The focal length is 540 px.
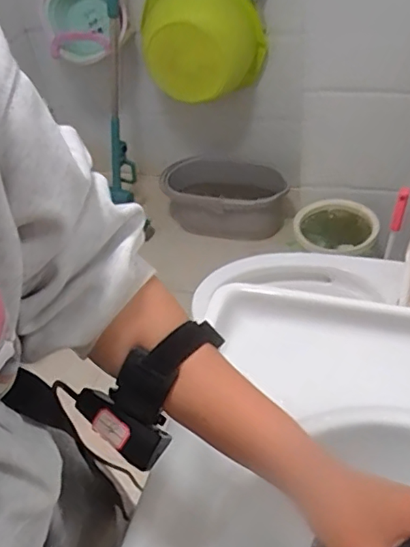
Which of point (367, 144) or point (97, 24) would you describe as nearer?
point (367, 144)

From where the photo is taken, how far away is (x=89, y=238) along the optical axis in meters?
0.34

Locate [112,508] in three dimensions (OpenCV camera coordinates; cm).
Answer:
(-10.4, 26.4, 59.7)

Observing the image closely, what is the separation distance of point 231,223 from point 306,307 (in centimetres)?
132.8

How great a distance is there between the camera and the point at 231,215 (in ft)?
6.17

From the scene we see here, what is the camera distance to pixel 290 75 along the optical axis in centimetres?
161.0

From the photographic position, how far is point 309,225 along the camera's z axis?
1594 mm

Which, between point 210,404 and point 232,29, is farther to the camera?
point 232,29

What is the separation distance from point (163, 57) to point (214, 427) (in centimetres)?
160.0

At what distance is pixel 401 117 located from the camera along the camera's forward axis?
1.32 m

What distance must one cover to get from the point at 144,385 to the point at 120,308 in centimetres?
5.6

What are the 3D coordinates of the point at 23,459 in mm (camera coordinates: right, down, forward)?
(-122, 125, 361)

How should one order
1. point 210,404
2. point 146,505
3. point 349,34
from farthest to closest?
1. point 349,34
2. point 146,505
3. point 210,404

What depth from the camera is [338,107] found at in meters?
1.50

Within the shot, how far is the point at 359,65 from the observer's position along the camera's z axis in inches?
55.81

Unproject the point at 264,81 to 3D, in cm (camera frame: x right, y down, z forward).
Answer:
(19.1, -61.2, 172.5)

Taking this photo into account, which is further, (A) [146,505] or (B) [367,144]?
(B) [367,144]

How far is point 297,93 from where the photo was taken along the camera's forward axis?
1.60m

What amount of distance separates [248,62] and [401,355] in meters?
1.30

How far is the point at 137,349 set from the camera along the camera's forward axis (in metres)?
0.36

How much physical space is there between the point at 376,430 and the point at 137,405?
0.26 m

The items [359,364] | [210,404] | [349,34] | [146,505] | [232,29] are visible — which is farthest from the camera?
[232,29]

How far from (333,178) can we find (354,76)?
0.30 m
